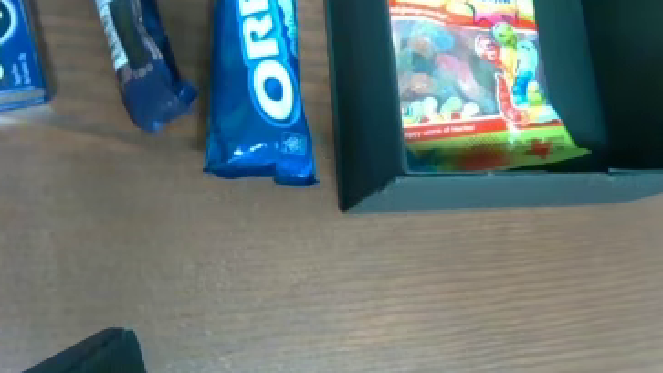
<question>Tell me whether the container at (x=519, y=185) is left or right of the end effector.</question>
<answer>I'm going with right.</answer>
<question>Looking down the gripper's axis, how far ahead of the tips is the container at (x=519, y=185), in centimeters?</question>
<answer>Around 18.7 centimeters forward.</answer>
